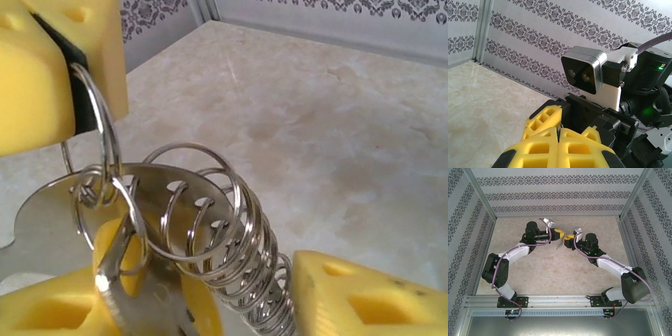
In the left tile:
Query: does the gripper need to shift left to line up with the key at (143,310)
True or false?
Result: true
